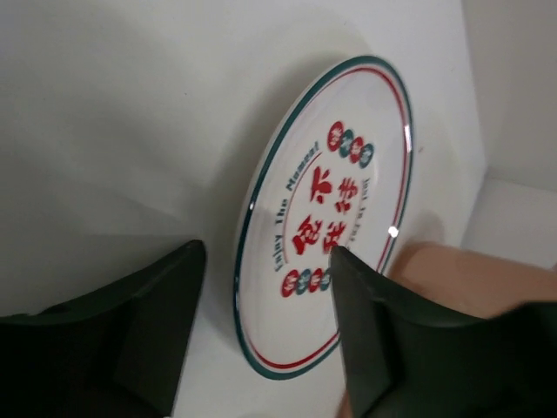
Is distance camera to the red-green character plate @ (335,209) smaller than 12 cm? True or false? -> False.
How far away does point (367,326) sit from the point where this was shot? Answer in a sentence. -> Point (367,326) sits about 8.3 cm away.
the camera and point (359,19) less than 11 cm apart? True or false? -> False.
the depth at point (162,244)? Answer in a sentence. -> It's about 13.4 cm away.
